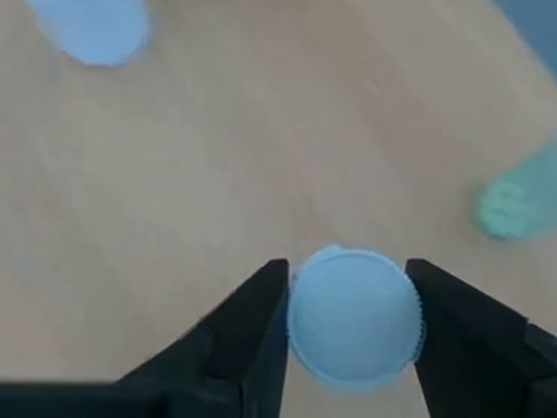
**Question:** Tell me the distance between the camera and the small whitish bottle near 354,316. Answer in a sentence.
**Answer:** Measured from the camera, the small whitish bottle near 354,316 is 90mm away.

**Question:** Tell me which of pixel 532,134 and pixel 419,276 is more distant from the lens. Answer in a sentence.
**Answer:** Comparing how far pixel 532,134 and pixel 419,276 are from the camera, the farther is pixel 532,134.

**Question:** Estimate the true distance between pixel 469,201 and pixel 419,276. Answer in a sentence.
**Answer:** The direct distance between pixel 469,201 and pixel 419,276 works out to 83mm.

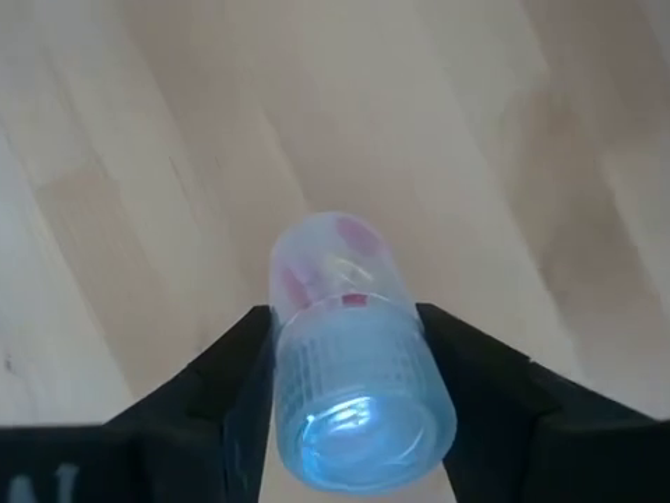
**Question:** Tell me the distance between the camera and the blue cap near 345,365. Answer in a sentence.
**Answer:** Measured from the camera, the blue cap near 345,365 is 78mm away.

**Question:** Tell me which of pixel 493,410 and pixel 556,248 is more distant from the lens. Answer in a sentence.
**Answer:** Comparing how far pixel 493,410 and pixel 556,248 are from the camera, the farther is pixel 556,248.

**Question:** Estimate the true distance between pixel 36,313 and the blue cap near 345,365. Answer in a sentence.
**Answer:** The direct distance between pixel 36,313 and the blue cap near 345,365 works out to 252mm.

